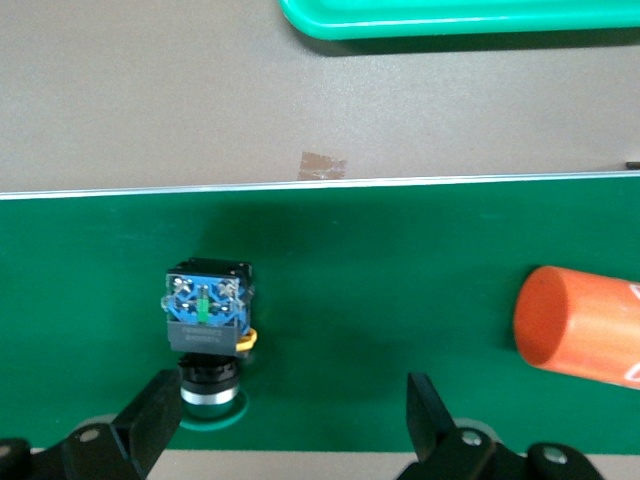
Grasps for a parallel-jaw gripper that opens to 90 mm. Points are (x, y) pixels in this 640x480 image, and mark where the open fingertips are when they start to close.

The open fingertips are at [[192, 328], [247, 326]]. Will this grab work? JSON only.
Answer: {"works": false, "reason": "too_narrow"}

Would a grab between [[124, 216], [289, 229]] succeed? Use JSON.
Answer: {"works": false, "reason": "misses"}

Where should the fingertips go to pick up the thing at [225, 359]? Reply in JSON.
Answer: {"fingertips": [[163, 326], [277, 327]]}

